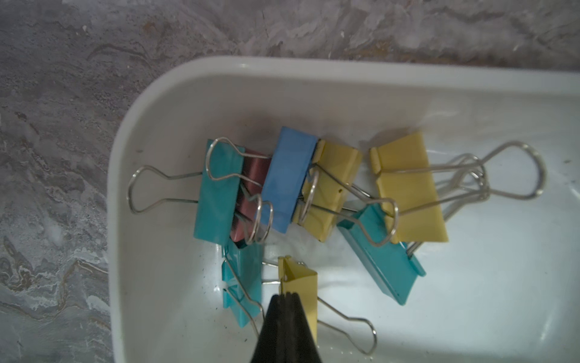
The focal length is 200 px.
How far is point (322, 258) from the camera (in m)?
0.134
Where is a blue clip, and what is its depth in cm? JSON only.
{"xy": [297, 144], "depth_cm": 10.5}
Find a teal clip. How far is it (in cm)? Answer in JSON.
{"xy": [244, 259], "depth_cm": 12.2}
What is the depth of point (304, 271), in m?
0.117
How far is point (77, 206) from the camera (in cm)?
16.3
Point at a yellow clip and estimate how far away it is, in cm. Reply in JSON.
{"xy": [409, 188], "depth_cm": 10.5}
